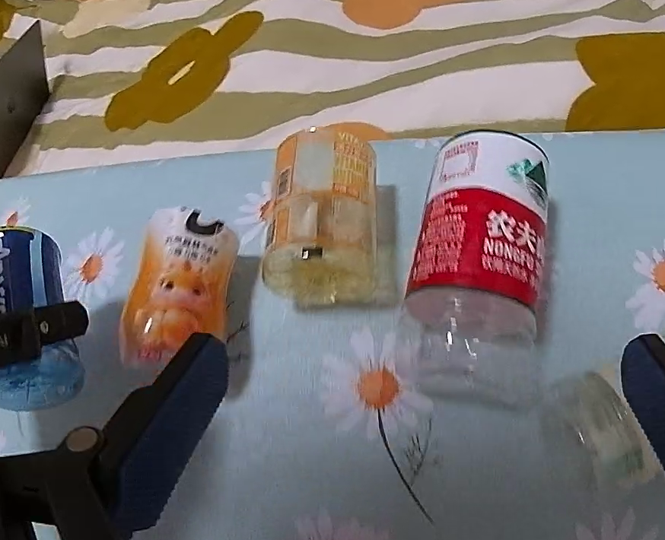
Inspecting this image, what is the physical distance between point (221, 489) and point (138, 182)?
0.239 m

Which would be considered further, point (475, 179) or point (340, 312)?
point (340, 312)

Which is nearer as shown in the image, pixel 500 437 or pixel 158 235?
pixel 500 437

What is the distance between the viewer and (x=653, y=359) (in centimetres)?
8.7

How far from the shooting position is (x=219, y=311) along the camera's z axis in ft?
0.813

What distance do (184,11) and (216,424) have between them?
2.777 ft

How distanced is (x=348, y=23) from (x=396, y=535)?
67.0 cm

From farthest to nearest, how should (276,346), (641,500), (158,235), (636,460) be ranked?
(276,346), (158,235), (641,500), (636,460)

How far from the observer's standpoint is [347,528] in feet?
0.701

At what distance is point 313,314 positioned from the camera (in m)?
0.268

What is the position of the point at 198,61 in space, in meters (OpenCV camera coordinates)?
(-0.230, -0.324, 0.685)

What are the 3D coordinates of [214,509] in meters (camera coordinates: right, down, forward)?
(-0.070, 0.134, 0.232)

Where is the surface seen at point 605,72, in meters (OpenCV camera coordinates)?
(0.270, -0.196, 0.381)

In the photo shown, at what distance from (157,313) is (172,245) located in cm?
3.9

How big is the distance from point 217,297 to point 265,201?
0.283 feet

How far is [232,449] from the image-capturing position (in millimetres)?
246

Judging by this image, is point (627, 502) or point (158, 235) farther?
point (158, 235)

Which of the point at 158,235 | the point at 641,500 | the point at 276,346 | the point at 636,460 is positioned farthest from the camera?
the point at 276,346

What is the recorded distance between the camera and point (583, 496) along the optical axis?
189mm

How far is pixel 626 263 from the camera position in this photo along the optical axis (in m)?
0.231

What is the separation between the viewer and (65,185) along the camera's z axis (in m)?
0.377

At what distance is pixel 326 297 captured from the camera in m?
0.260

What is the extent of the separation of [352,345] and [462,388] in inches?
2.48
